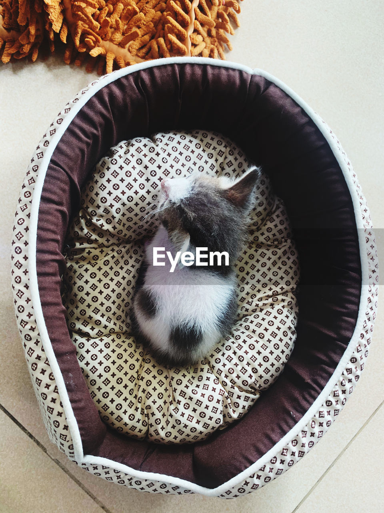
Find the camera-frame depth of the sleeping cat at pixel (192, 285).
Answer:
around 0.555 meters
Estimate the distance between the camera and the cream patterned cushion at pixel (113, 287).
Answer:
around 0.610 meters
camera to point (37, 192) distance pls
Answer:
around 0.531 meters
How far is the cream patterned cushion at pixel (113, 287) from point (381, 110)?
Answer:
around 0.427 meters
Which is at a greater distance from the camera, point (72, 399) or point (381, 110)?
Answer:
point (381, 110)
